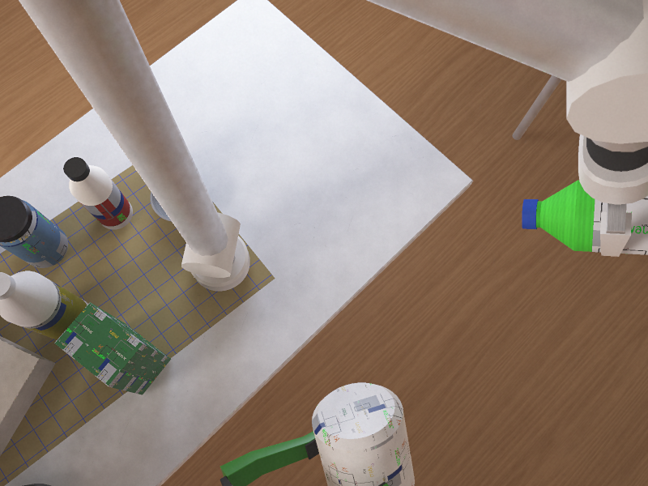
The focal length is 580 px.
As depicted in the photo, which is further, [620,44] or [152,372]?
[152,372]

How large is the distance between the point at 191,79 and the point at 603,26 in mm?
833

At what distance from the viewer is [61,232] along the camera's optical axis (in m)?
0.894

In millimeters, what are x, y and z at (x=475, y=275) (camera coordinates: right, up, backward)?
(447, -97, -1712)

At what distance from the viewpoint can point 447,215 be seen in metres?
1.770

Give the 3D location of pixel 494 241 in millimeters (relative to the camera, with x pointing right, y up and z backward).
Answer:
(512, 4, -1747)

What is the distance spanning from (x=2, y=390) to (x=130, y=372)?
20.2cm

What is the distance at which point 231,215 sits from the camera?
0.935 meters

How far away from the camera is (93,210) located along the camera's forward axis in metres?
0.843

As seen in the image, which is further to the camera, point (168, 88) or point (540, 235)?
point (540, 235)

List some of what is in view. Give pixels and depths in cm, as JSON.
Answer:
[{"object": "jar", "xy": [30, 233], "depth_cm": 79.6}, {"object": "box", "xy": [112, 351], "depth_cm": 71.6}, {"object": "bottle", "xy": [98, 193], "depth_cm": 81.0}]

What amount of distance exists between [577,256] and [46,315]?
1492mm

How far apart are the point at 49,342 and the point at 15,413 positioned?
4.28 inches

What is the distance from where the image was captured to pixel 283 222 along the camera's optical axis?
0.933 m

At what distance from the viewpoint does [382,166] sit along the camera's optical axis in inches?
38.09

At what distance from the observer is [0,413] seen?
78.1 centimetres

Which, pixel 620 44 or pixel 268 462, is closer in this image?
pixel 620 44

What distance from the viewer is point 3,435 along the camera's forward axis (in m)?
0.798
